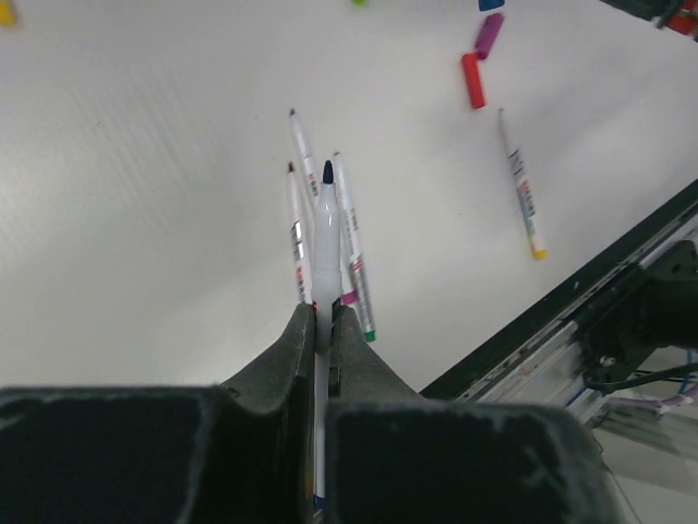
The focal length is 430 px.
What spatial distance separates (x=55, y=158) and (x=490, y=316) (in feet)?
1.022

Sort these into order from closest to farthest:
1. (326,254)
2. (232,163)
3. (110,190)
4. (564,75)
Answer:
1. (326,254)
2. (110,190)
3. (232,163)
4. (564,75)

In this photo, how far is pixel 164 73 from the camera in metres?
0.247

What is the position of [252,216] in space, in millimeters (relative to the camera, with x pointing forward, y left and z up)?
(266, 59, 30)

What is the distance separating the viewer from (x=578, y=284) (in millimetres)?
396

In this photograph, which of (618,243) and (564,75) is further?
(618,243)

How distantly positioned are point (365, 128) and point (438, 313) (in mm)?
147

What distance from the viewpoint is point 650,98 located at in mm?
444

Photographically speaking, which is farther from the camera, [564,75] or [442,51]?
[564,75]

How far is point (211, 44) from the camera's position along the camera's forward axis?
259 mm

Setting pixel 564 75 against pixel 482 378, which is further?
pixel 564 75

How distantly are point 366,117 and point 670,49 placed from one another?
1.292ft

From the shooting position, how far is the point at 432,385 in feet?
1.058

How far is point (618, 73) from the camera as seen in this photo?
0.422 meters

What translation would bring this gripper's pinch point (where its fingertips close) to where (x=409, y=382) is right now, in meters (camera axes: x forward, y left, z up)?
(0.161, -0.044, -0.067)

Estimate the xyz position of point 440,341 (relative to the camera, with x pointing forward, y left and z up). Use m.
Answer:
(0.323, -0.070, -0.058)

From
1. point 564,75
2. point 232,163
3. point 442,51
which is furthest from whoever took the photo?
point 564,75

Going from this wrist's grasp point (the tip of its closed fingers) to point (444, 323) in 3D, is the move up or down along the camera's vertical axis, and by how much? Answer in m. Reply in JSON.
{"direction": "down", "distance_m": 0.026}

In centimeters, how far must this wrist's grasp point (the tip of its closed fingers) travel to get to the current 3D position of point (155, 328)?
14.5

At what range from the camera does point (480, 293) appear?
1.118 ft

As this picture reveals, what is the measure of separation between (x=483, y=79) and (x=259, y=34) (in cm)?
18.5

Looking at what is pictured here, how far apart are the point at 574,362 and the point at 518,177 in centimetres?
17.5

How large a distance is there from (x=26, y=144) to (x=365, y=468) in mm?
264

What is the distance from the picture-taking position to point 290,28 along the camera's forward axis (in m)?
0.280

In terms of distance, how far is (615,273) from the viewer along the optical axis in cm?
41.6

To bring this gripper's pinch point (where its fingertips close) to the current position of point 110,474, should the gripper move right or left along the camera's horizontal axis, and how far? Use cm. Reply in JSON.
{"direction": "left", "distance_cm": 1.8}

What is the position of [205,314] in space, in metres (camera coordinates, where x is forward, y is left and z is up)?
(0.253, 0.084, -0.030)
